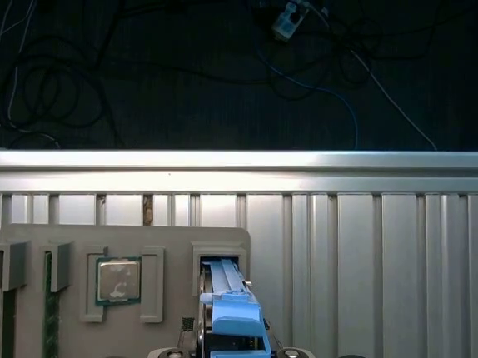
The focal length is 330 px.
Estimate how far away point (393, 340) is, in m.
0.282
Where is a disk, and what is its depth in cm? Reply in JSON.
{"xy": [231, 310], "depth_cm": 12.4}
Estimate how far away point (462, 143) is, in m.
1.115
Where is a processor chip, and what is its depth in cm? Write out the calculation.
Pixel: (118, 280)
Opposite edges: (95, 280), (140, 280)
Span in the image = 140 − 95 = 45 px
Real span ≈ 3.5 cm
Depth = focal length × real span ÷ span in the image = 330 × 3.5 ÷ 45 = 25.7 cm
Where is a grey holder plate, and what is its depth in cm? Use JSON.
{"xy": [71, 244], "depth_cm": 26.6}
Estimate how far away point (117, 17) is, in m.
1.076
